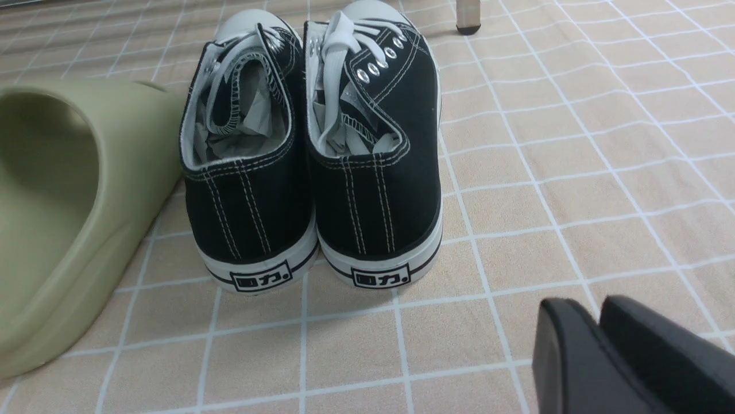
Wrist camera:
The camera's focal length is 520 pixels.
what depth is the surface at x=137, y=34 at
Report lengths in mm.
552 mm

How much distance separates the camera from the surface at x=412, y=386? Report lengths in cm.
23.5 cm

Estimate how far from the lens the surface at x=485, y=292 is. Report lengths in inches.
10.5 in

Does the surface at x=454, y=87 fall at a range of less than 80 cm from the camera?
Yes

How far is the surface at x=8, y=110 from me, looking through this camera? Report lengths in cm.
32.2 cm

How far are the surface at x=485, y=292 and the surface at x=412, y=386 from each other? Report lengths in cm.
6.3 cm

